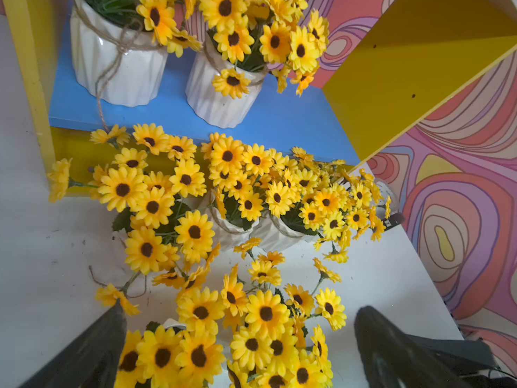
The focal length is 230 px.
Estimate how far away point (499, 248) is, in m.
0.575
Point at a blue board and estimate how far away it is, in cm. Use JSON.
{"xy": [285, 121], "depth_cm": 40.5}
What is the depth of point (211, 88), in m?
0.276
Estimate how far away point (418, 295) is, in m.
0.563
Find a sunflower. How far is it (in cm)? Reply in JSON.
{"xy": [266, 316], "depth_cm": 20.5}
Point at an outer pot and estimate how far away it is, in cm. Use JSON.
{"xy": [131, 88], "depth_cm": 24.5}
